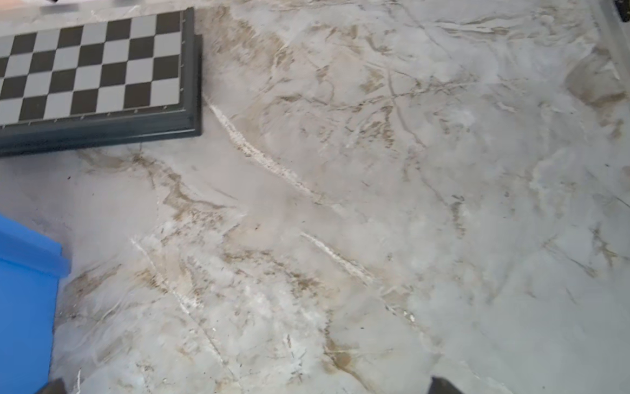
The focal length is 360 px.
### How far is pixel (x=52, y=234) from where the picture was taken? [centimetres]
31.1 centimetres.

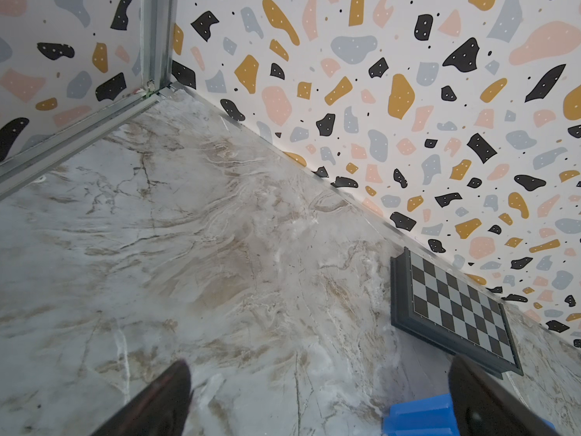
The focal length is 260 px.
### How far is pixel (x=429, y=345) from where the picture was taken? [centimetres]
39.0 centimetres.

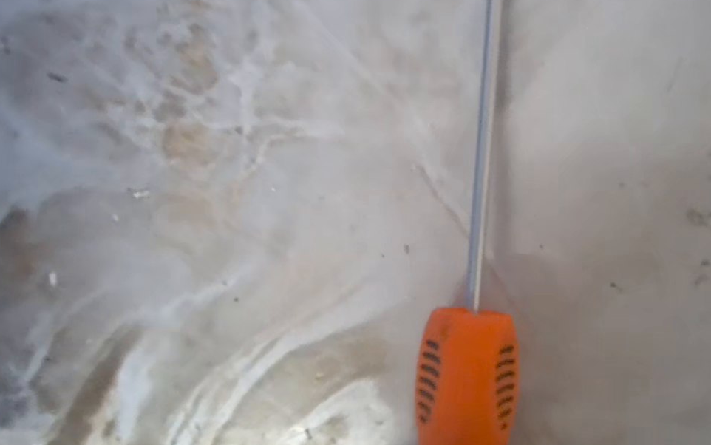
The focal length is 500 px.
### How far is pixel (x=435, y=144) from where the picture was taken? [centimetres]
9.7 centimetres.

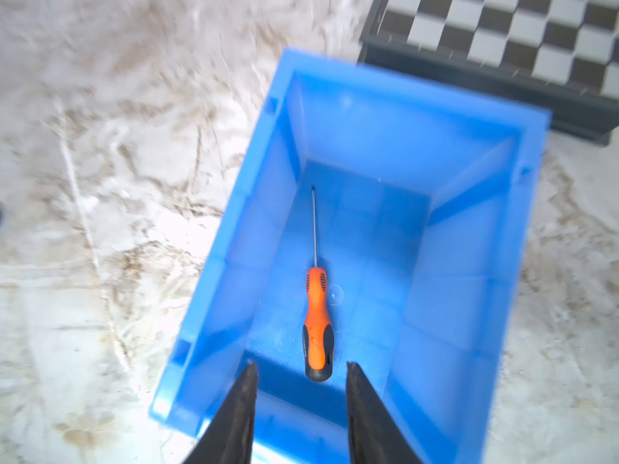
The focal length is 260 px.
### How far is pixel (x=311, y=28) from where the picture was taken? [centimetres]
28.7 centimetres.

